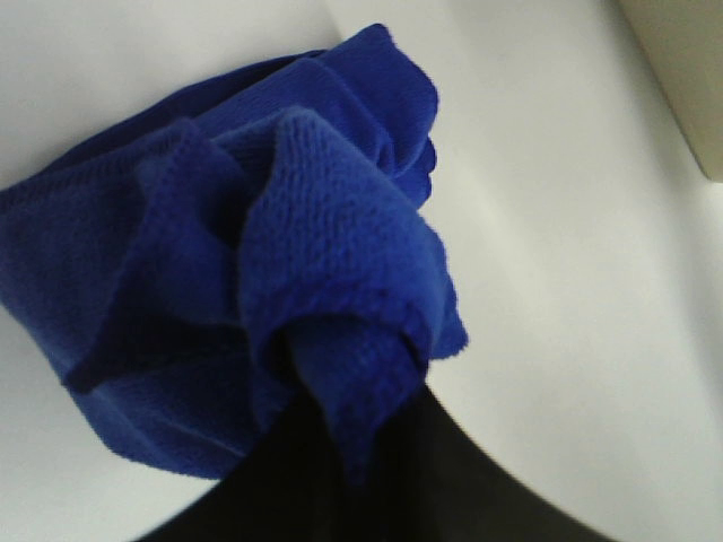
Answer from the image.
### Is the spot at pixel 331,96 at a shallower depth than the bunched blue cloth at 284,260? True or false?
false

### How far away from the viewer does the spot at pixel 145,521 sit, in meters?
0.208 meters

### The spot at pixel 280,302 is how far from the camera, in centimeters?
8.5 centimeters

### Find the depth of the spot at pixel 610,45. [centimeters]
41.8 centimeters

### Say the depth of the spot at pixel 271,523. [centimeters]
6.2 centimeters

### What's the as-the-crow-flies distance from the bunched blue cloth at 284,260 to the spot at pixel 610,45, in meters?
0.414 meters

